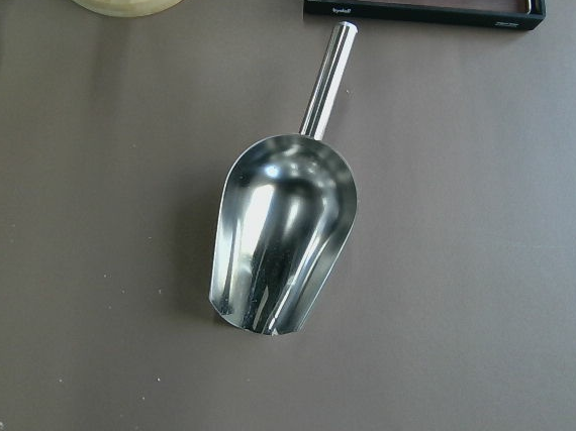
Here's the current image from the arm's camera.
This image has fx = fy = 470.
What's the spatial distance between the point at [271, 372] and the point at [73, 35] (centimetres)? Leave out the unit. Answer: 32.5
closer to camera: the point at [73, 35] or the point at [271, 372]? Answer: point at [271, 372]
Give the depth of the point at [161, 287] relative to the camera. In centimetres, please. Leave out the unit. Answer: 35.4
